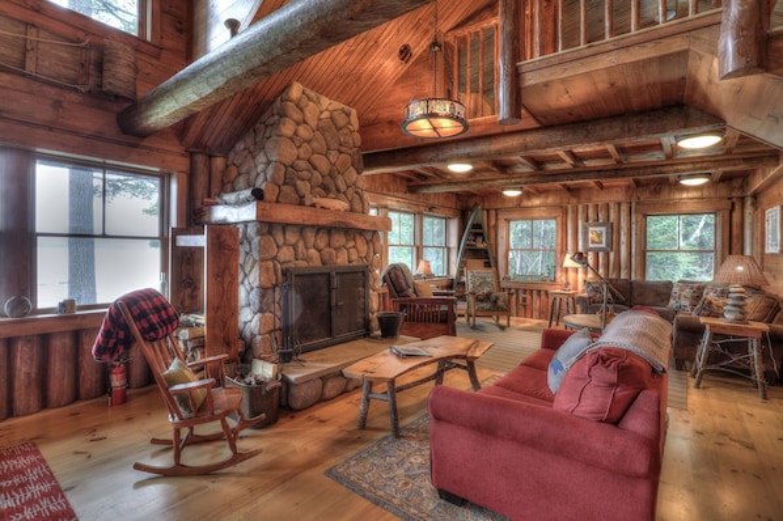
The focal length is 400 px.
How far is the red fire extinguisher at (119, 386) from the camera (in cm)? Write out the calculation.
Edge pixels: (117, 362), (119, 405)
True size ≈ 35.2 cm
Size in the image = √((119 - 117)² + (405 - 362)²) = 43 px
Distance = focal length × true size / size in the image = 400 × 35.2 / 43 = 327.4 cm
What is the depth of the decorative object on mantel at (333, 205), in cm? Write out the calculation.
Edge pixels: (312, 202), (349, 206)
True size ≈ 36.9 cm
Size in the image = √((349 - 312)² + (206 - 202)²) = 37 px
Distance = focal length × true size / size in the image = 400 × 36.9 / 37 = 398.9 cm
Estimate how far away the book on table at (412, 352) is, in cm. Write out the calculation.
Edge pixels: (390, 351), (430, 353)
True size ≈ 30.4 cm
Size in the image = √((430 - 390)² + (353 - 351)²) = 40 px
Distance = focal length × true size / size in the image = 400 × 30.4 / 40 = 304.0 cm
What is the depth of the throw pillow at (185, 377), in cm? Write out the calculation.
Edge pixels: (171, 363), (199, 409)
True size ≈ 31.1 cm
Size in the image = √((199 - 171)² + (409 - 363)²) = 54 px
Distance = focal length × true size / size in the image = 400 × 31.1 / 54 = 230.4 cm
